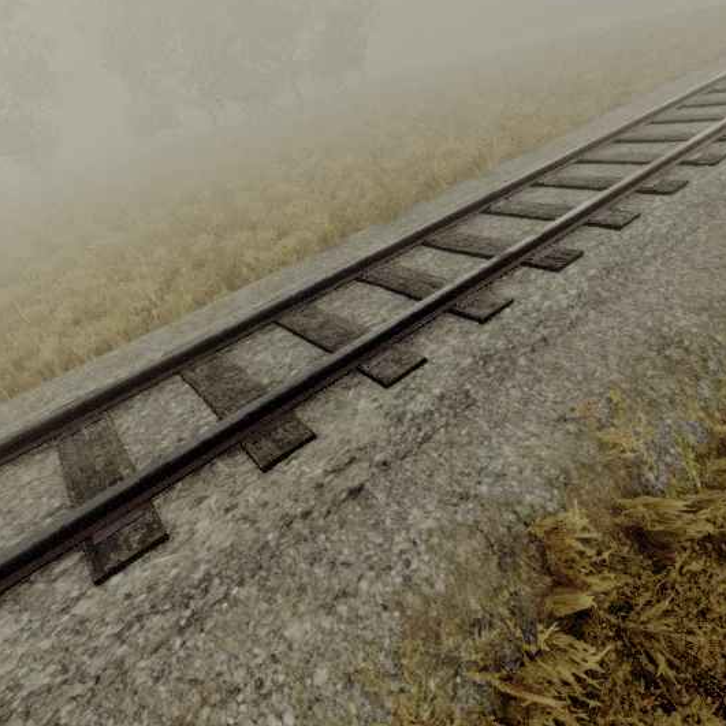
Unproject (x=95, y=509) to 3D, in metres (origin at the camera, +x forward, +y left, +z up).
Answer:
(2.90, 1.84, -1.01)

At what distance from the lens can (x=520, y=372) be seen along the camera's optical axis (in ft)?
12.4

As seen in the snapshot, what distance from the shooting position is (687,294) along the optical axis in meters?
4.26

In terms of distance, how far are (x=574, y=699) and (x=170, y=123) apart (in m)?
33.7

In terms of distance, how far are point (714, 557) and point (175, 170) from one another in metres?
23.6

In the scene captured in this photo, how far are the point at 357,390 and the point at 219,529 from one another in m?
1.56

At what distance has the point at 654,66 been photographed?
48.6 ft

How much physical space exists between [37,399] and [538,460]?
17.9ft

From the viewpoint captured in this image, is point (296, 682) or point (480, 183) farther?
point (480, 183)

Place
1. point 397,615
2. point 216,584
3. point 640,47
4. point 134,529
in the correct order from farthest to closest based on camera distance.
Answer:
point 640,47 → point 134,529 → point 216,584 → point 397,615

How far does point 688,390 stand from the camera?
136 inches

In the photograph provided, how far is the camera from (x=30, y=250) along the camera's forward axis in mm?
11778

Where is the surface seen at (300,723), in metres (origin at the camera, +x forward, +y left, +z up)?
(2.04, 0.31, -1.74)

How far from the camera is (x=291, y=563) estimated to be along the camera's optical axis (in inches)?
106

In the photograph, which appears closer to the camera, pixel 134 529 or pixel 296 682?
pixel 296 682

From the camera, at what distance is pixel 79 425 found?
4.03 m

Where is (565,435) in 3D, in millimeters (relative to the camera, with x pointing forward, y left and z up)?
(3145, -1431, -519)

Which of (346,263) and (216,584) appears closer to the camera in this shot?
(216,584)

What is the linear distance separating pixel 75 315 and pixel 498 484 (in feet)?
26.3

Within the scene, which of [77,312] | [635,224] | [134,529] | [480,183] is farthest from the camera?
[480,183]

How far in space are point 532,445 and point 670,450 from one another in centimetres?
96

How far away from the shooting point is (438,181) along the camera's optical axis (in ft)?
28.2

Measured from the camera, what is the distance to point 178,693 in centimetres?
220
